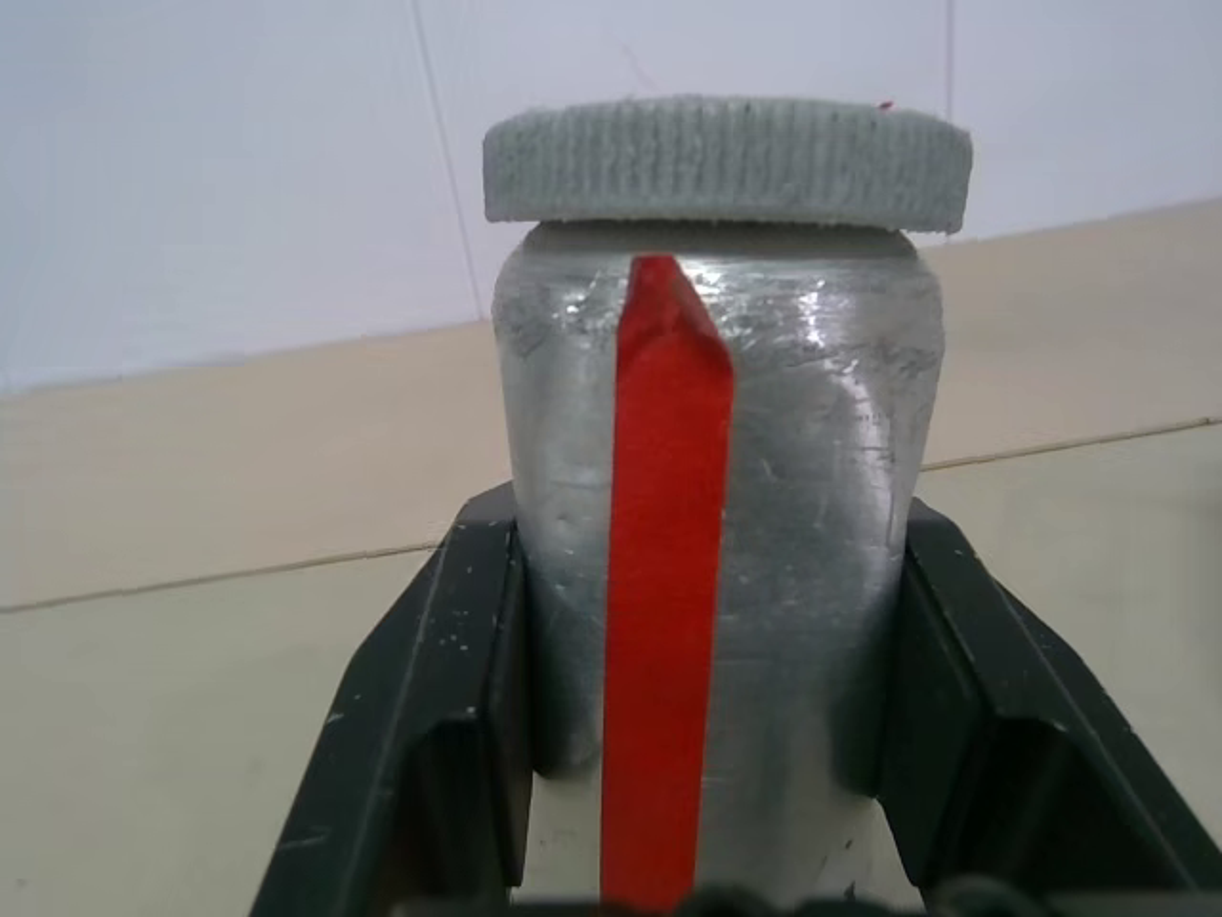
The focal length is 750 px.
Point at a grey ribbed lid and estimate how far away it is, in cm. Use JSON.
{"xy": [690, 157], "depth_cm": 5.9}
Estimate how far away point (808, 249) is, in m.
0.06
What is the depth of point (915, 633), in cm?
6.7
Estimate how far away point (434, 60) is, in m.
0.60
